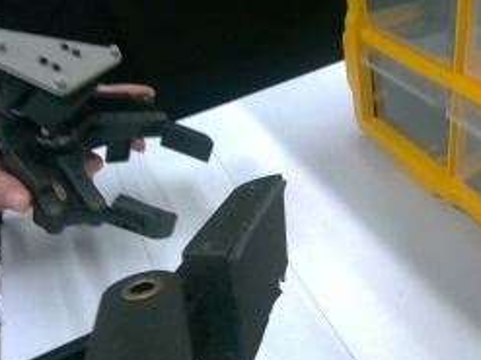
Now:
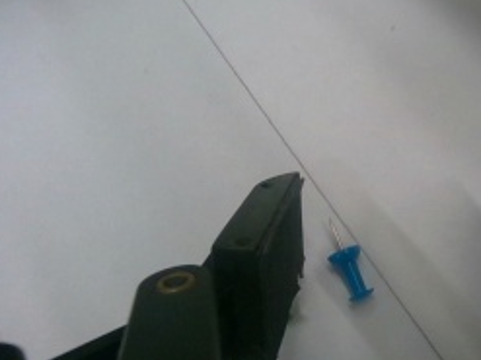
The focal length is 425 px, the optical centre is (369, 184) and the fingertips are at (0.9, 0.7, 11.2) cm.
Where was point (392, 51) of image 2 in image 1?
[401, 307]
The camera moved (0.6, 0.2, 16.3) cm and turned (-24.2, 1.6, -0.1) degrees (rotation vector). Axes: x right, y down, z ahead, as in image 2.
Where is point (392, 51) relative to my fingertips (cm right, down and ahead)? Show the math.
Same point in image 1: (401, 307)
Lens distortion: small
With the camera's turn undone = (401, 307) rotated by (24.2, -1.6, 0.1) degrees = (388, 124)
Parallax in y = 124 − 51 = 73 px
Pixels from centre = 124 − 184 = -60 px
Depth = (focal length × move down − pixels from centre × move ahead) ÷ parallax = (425 × 0.2 − (-60) × 16.3) ÷ 73 = (85 − (-978)) ÷ 73 = 1063 ÷ 73 = 14.6 cm
Right of the camera = (x − centre x) × depth ÷ focal length = (392 − 369) × 14.6 ÷ 425 = 0.8 cm
Down from the camera = (y − centre y) × depth ÷ focal length = (51 − 184) × 14.6 ÷ 425 = -4.6 cm
Offset = (right, down, depth) − fingertips = (0.8, -4.6, 14.6) − (0.9, 0.7, 11.2) = (-0.1, -5.3, 3.4) cm
Between the fingers? no
